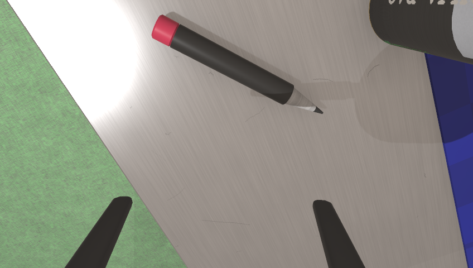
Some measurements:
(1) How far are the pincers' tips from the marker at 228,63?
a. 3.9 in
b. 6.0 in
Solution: a.
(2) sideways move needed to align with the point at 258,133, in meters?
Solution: Right by 0.020 m
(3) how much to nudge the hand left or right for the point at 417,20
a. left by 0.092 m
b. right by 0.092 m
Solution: b.
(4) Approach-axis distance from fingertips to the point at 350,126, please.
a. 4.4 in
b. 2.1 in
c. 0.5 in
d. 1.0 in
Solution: a.
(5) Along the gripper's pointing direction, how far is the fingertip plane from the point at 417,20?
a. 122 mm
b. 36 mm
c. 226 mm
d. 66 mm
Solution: d.
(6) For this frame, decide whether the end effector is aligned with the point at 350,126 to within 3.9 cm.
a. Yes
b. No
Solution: b.
